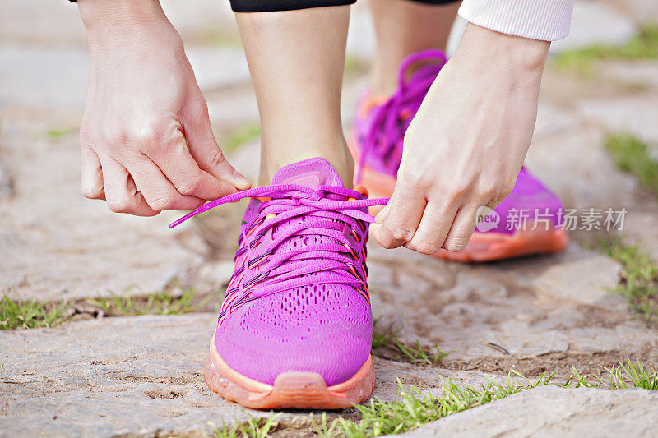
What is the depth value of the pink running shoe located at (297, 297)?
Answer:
0.566 m
